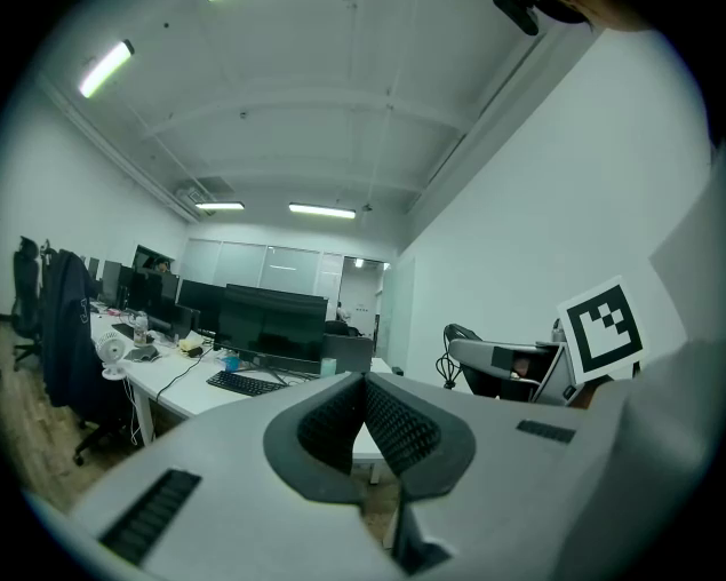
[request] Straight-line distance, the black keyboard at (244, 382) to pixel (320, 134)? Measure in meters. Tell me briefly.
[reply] The estimated distance from pixel (320, 134) to the black keyboard at (244, 382) is 3.48 m.
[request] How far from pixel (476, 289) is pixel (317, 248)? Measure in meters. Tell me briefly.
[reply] Taking depth into account, pixel (317, 248) and pixel (476, 289) are 3.42 m apart.
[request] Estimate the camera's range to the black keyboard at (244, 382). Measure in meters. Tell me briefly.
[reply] The range from the camera to the black keyboard at (244, 382) is 0.71 m.
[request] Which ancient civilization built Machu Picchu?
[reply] The Inca civilization built Machu Picchu.
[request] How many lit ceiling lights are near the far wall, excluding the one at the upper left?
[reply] Two
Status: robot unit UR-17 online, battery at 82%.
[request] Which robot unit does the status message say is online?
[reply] The robot unit that is online is UR-17.
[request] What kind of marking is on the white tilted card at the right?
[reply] A black and white square marker pattern
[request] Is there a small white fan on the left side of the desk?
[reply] Yes, a small white fan is at the left end of the desk.
